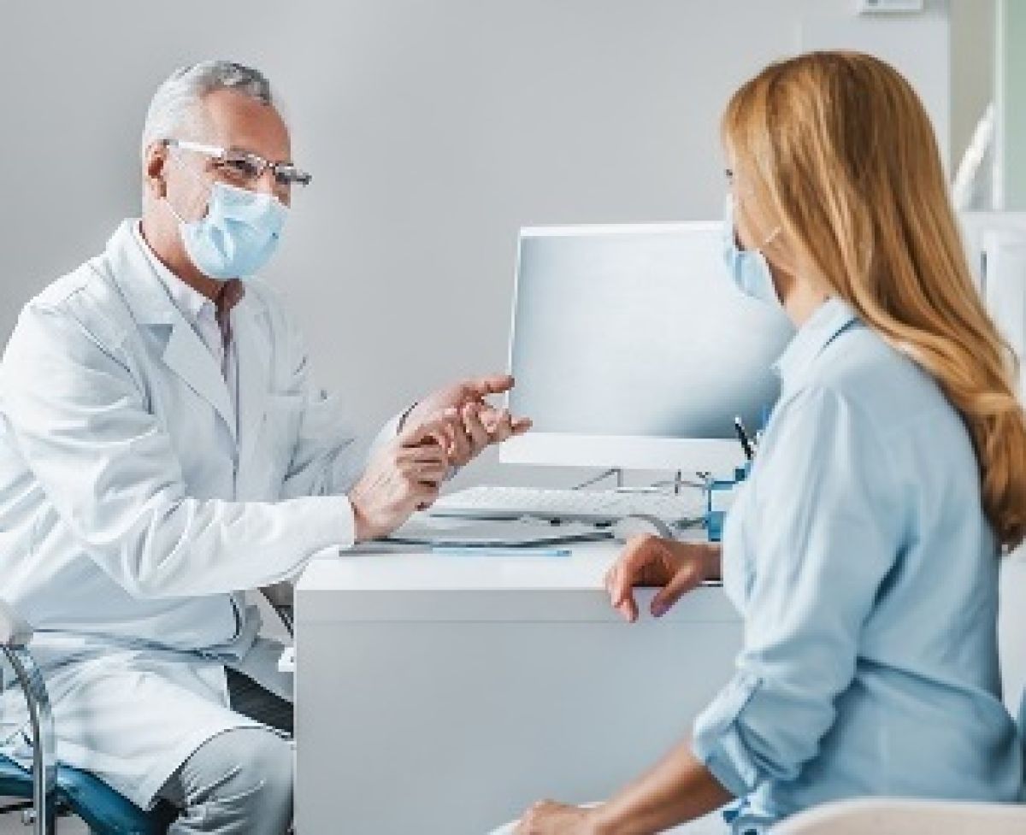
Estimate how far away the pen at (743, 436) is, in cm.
240.4
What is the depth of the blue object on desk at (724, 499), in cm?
220.9
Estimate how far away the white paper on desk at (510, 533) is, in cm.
230.3
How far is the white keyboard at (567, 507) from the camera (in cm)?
256.8
